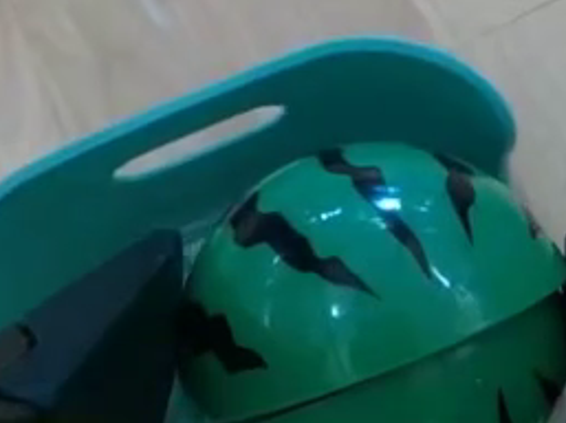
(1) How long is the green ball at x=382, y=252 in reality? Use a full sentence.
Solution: In the real world, the longest dimension of the green ball at x=382, y=252 is about 0.046 meters.
